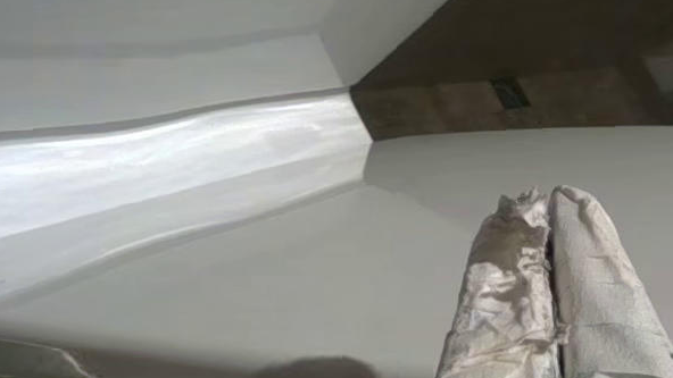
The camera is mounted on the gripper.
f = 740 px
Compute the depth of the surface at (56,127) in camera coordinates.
The surface at (56,127) sits about 19.2 inches away.
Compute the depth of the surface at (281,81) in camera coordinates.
The surface at (281,81) sits about 22.8 inches away.
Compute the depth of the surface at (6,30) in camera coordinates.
The surface at (6,30) sits about 15.0 inches away.
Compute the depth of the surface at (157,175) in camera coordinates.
The surface at (157,175) sits about 20.8 inches away.
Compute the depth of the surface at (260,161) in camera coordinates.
The surface at (260,161) sits about 22.8 inches away.
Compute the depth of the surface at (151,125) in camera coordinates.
The surface at (151,125) sits about 21.3 inches away.
